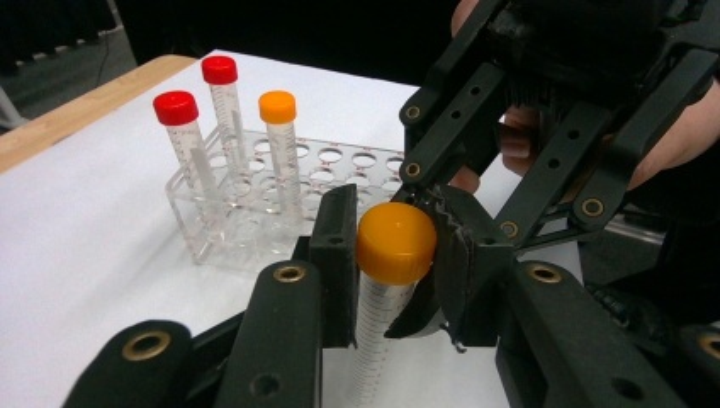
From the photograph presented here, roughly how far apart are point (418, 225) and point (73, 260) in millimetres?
285

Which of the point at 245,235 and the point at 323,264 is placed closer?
the point at 323,264

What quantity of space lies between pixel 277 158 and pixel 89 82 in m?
2.055

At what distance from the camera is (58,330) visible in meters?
0.228

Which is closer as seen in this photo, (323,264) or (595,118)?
(323,264)

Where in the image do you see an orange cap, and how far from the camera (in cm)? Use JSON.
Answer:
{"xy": [394, 243], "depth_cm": 9.0}

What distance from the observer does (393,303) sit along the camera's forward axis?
107mm

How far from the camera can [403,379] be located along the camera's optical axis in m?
0.217

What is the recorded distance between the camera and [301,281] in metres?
0.068

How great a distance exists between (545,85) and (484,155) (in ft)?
0.118

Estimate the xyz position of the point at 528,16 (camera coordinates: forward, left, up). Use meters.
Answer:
(0.126, -0.058, 0.065)

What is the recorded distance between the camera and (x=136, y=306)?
243mm

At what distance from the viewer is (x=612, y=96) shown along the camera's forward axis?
0.355 feet

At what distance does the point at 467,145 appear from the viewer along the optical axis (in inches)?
5.44

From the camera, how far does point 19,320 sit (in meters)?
0.232

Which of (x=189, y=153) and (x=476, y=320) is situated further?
(x=189, y=153)

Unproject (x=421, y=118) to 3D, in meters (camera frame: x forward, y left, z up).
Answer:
(0.135, -0.023, 0.032)

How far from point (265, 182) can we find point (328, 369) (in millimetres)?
122
